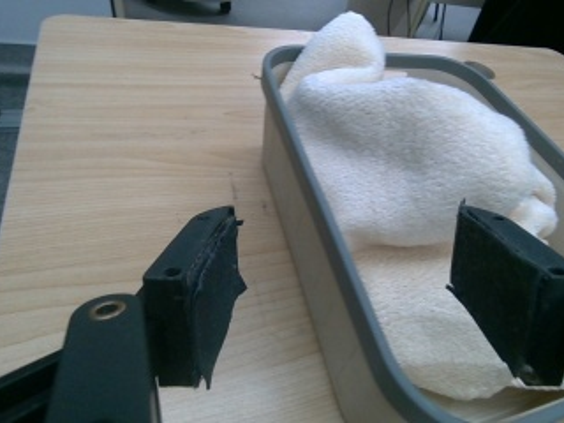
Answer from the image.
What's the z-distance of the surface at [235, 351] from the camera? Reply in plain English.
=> Along the camera's viewing axis, the surface at [235, 351] is 22.0 centimeters out.
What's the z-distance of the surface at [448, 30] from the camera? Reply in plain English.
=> Along the camera's viewing axis, the surface at [448, 30] is 137.1 centimeters out.
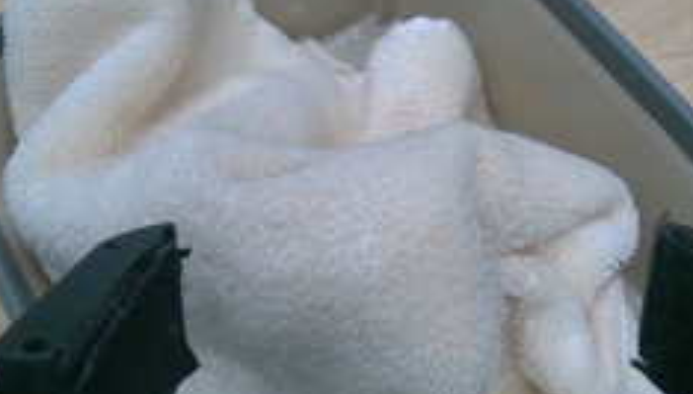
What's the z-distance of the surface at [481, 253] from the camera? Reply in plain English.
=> Along the camera's viewing axis, the surface at [481, 253] is 14.1 centimeters out.
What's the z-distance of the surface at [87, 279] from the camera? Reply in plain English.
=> Along the camera's viewing axis, the surface at [87, 279] is 8.1 centimeters out.
